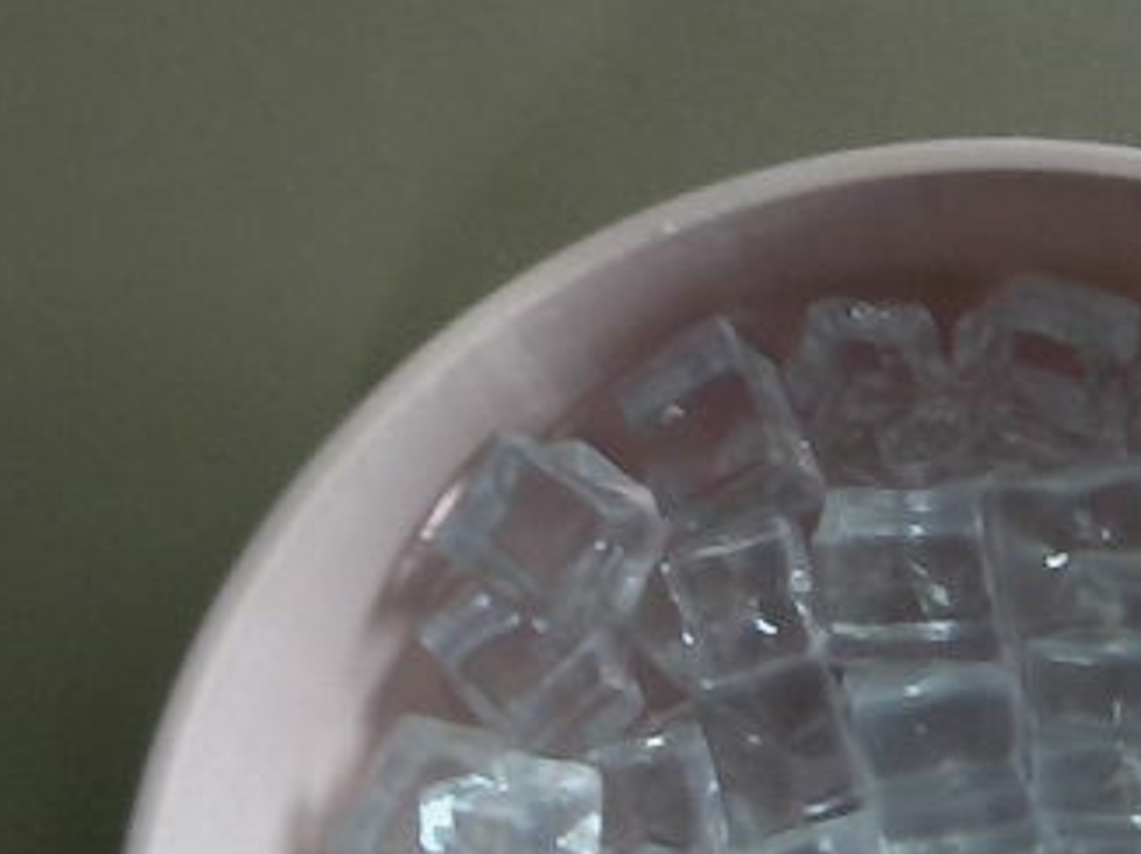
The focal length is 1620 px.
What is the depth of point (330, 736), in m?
0.228
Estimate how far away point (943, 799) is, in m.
0.219
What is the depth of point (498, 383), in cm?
20.2
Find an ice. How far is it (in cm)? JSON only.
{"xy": [715, 428], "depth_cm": 23.1}
